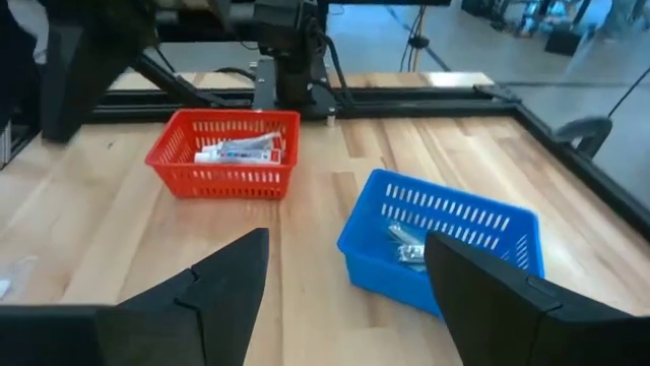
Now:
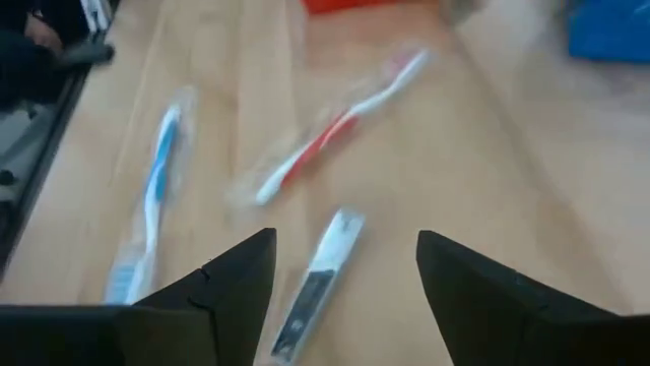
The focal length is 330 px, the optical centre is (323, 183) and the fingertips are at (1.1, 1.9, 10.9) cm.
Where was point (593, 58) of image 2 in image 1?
[364, 288]
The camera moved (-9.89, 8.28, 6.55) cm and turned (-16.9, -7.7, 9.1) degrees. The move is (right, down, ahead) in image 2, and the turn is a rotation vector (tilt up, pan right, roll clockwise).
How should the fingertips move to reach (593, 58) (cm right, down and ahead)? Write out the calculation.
Same point in image 1: (364, 288)
Lens distortion: small
Without the rotation = (364, 288) rotated by (16.9, 7.7, -9.1) degrees = (416, 178)
Shift in x = 416 - 593 = -177 px
Pixels from centre = 416 - 323 = 93 px
Depth = (focal length * move right - pixels from centre * move ahead) / shift = (330 * (-9.89) - 93 * 6.55) / (-177) = (-3263.7 - 609.15) / (-177) = -3872.85 / (-177) = 21.9 cm
Right of the camera ≈ 18.2 cm
Down from the camera ≈ -8.4 cm
Offset = (right, down, depth) - fingertips = (18.2, -8.4, 21.9) - (1.1, 1.9, 10.9) = (17.1, -10.3, 11.0) cm
Would closing now pinch that exact spot? no
